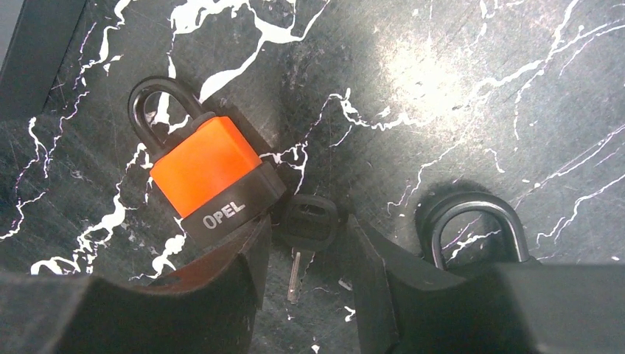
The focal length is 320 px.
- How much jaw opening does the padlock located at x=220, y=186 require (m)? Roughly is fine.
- Something like 0.04 meters.
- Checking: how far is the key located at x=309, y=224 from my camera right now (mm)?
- 148 millimeters from the camera.
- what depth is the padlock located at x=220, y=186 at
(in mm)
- It's roughly 129 millimeters from the lens.
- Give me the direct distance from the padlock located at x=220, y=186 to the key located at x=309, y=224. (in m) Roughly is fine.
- It's about 0.04 meters.
